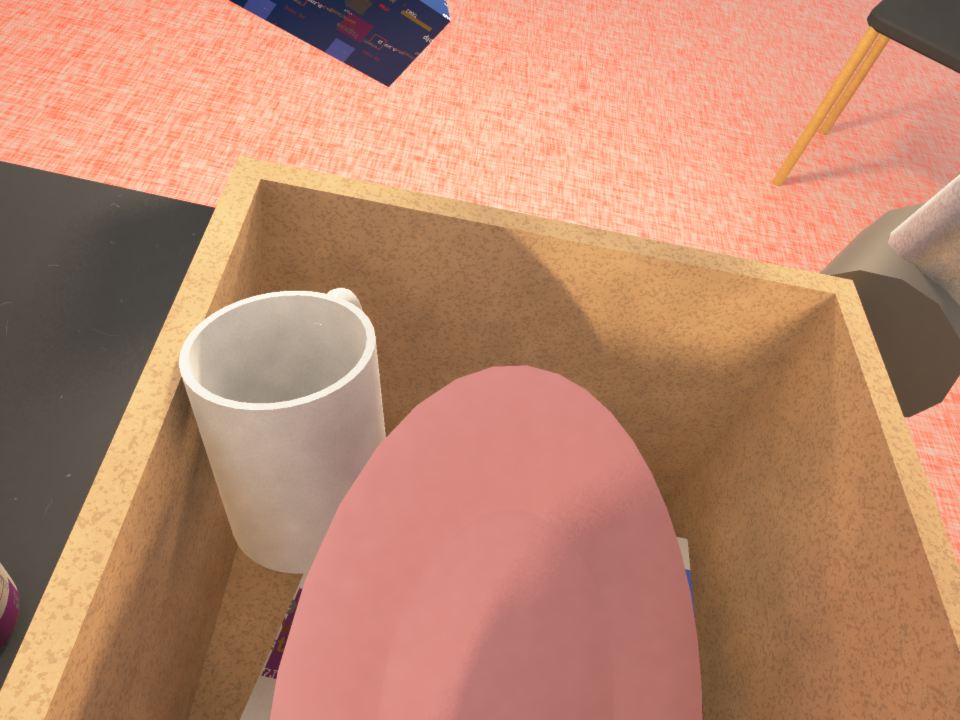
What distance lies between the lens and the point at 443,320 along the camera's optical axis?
1.283 ft

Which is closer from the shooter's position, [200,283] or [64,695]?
[64,695]

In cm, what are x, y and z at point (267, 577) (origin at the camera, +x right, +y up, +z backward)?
(-12.5, -12.8, -43.7)

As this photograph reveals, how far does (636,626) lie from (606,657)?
0.022 meters

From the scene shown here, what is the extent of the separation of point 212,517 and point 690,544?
287 millimetres

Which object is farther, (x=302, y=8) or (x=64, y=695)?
(x=302, y=8)

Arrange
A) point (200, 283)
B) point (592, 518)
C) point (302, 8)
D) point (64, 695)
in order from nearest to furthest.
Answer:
point (64, 695) → point (200, 283) → point (592, 518) → point (302, 8)

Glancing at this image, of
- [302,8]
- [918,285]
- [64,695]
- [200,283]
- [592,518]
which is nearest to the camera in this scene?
[64,695]

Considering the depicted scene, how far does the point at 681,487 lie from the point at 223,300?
0.328 meters

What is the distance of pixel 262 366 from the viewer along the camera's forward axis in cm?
30.2

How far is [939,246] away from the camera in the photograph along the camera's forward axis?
365 millimetres

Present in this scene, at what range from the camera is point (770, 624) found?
0.365m

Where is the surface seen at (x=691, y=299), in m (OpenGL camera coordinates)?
(0.105, 0.030, -0.369)

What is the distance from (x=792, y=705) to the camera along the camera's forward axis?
1.105 feet

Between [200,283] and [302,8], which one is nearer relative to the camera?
[200,283]

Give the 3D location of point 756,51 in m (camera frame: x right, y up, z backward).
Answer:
(0.913, 1.018, -2.455)

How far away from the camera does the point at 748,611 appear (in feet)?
1.271

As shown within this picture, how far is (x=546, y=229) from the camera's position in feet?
1.133

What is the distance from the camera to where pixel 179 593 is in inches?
12.27

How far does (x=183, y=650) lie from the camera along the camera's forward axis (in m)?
0.340

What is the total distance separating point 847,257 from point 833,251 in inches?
62.84

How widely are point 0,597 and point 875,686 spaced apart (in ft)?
1.314

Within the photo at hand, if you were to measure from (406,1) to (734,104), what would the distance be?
1.849 metres
